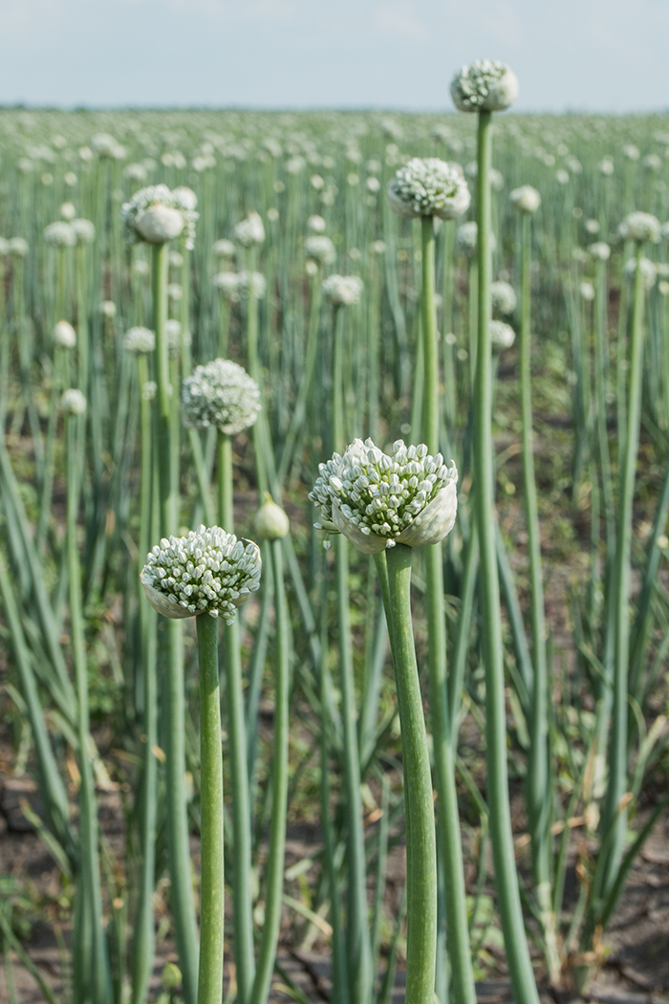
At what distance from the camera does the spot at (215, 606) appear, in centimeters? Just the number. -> 67.3
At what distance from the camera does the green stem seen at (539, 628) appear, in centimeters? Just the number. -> 118.8
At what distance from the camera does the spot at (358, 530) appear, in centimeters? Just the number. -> 63.1
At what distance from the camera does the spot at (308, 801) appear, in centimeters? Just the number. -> 164.0
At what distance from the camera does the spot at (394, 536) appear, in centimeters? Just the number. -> 63.6
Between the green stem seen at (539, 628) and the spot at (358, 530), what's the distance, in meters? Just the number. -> 0.586
